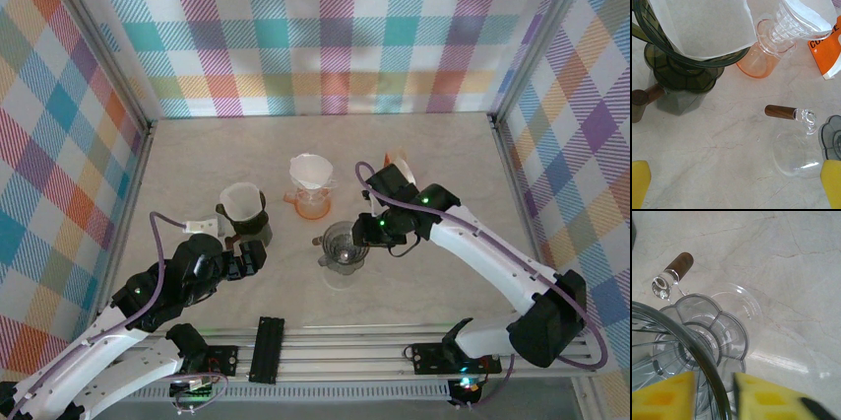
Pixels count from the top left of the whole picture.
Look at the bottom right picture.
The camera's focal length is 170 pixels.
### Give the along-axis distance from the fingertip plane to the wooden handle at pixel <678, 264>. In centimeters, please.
For the fingertips to be even with the wooden handle at pixel <678, 264>, the arm must advance 13.3 cm.

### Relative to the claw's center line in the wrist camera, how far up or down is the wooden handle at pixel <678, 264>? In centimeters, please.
In the gripper frame, the vertical correction needed to align with the wooden handle at pixel <678, 264> is 3.9 cm up.

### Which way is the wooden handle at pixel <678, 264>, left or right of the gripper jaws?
In this image, the wooden handle at pixel <678, 264> sits on the gripper's left.

